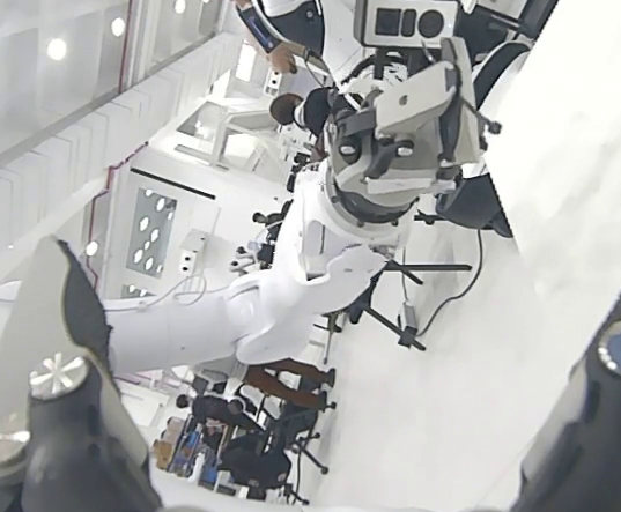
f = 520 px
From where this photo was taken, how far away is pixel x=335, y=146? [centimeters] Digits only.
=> 27.8
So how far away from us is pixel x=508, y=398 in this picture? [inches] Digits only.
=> 65.5
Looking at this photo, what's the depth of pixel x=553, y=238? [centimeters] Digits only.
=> 41.7
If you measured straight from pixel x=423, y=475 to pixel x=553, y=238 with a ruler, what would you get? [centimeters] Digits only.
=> 202.0
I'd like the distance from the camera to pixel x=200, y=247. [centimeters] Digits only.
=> 533.4
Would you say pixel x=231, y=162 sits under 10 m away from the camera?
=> Yep
